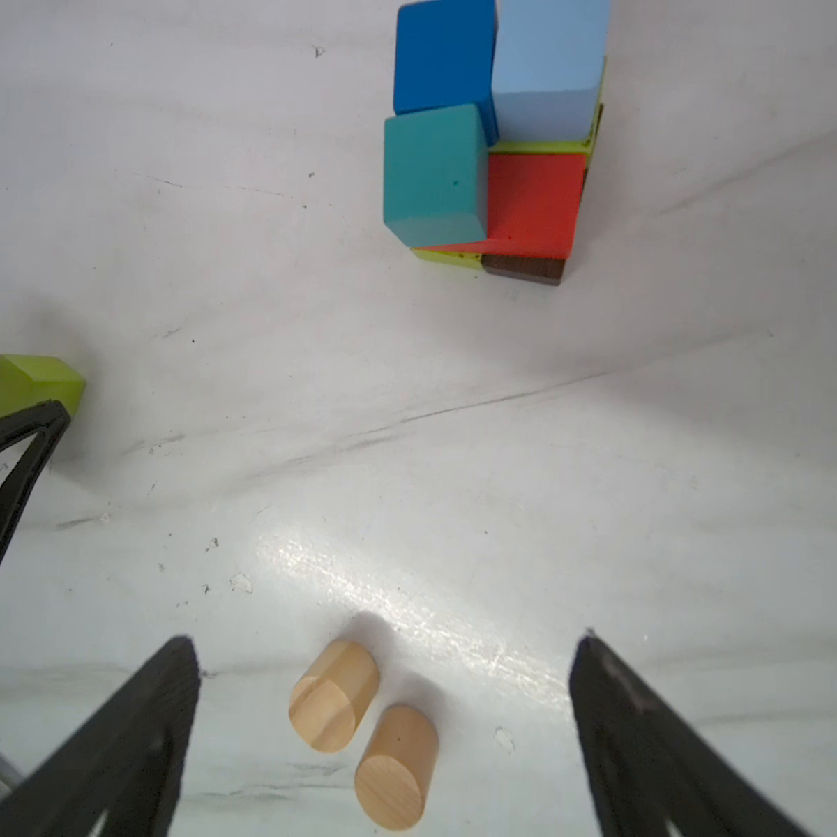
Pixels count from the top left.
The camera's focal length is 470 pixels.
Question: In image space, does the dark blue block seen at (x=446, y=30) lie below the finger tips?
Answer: No

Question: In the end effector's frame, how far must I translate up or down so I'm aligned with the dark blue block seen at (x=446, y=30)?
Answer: 11.6 cm up

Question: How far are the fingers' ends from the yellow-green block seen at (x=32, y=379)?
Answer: 24.3 cm

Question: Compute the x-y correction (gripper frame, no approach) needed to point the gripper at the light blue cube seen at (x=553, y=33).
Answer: 4.9 cm right, then 11.3 cm up

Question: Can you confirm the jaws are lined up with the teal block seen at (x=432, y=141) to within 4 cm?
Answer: No

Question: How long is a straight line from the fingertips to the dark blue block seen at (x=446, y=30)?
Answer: 15.9 cm

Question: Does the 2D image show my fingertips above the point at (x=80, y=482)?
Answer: No

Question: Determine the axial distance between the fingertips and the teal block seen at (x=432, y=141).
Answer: 9.6 cm

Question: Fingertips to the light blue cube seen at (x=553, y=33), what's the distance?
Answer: 15.6 cm

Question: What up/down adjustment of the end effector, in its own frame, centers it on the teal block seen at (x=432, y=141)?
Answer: 8.8 cm up

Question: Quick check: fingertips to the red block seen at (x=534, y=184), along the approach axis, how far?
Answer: 11.1 cm

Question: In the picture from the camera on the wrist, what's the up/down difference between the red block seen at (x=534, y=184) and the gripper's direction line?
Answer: 7.6 cm up

